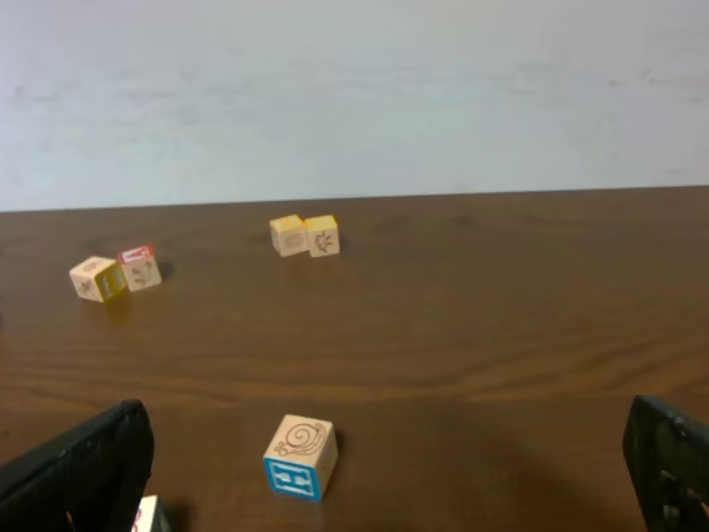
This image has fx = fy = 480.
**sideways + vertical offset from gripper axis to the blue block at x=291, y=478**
left: 4.7 cm, then down: 14.0 cm

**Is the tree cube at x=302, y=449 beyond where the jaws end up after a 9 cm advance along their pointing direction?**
yes

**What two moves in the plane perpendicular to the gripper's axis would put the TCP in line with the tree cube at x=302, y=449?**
left: 4.2 cm, then down: 12.6 cm

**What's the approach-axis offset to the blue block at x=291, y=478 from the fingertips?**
about 11.4 cm

